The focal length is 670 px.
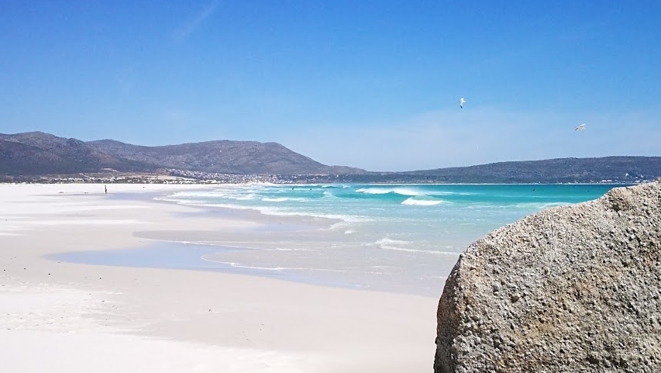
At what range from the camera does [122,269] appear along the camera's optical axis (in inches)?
531

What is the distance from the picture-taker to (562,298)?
4745 mm

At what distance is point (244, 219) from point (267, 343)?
24.2 meters

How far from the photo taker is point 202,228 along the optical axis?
25.3 meters

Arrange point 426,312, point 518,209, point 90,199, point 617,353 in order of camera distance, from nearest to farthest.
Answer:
point 617,353, point 426,312, point 518,209, point 90,199

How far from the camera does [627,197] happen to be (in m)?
5.04

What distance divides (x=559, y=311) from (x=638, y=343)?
61cm

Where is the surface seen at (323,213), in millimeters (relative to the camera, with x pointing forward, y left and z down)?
(38017, 378, 1574)

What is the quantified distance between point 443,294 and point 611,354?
1252 millimetres

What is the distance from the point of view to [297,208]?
45039 millimetres

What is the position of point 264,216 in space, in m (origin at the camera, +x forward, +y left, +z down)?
(33.64, 3.27, 1.55)

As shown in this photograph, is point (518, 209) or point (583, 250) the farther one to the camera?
point (518, 209)

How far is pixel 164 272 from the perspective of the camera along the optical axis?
13125 millimetres

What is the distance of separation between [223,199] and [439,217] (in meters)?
27.1

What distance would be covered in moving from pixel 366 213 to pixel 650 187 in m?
33.4

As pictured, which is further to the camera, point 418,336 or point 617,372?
point 418,336

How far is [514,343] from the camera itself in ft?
15.4

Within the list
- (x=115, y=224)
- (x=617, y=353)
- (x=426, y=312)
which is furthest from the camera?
(x=115, y=224)

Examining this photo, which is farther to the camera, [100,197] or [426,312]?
[100,197]

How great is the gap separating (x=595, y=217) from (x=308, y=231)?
19880 mm

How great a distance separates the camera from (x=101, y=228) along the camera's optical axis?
24605mm

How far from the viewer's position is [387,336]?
8.12 metres

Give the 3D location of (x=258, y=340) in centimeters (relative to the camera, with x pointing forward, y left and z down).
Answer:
(769, 83, 177)
